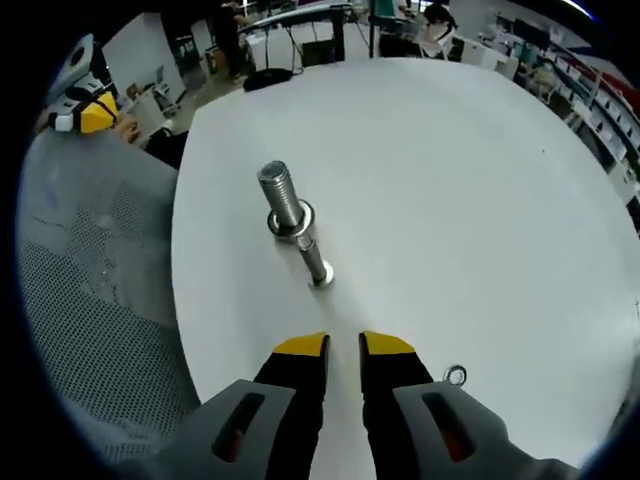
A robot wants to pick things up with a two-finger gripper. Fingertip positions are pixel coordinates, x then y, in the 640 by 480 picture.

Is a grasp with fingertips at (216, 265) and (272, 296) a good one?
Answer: No

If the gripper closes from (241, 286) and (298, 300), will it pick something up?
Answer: No

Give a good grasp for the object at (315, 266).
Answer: [[293, 255], [340, 267]]

